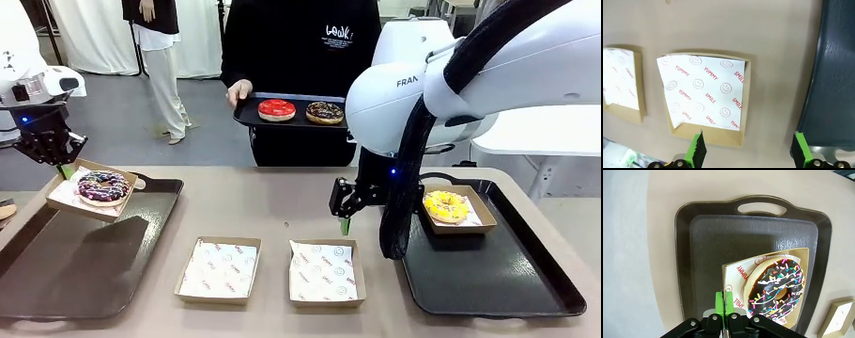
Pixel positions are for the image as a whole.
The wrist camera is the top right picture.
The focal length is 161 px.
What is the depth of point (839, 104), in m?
0.236
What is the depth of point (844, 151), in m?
0.271
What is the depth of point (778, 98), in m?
0.248
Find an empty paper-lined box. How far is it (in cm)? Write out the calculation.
Location: (704, 93)
Endpoints: (664, 96), (748, 102)
Size in the image = sqrt((748 - 664)^2 + (102 - 96)^2) = 84 px
True size: about 13.5 cm
Distance = focal length * true size / size in the image = 161 * 13.5 / 84 = 25.9 cm
